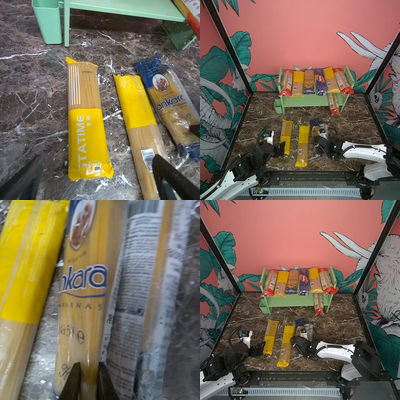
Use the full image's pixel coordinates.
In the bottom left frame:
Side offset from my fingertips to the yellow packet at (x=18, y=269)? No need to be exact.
I'd say 8 cm to the left.

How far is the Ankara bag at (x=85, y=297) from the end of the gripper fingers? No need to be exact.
My estimate: 6 cm.

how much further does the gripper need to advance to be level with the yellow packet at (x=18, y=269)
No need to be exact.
Around 7 cm to go.

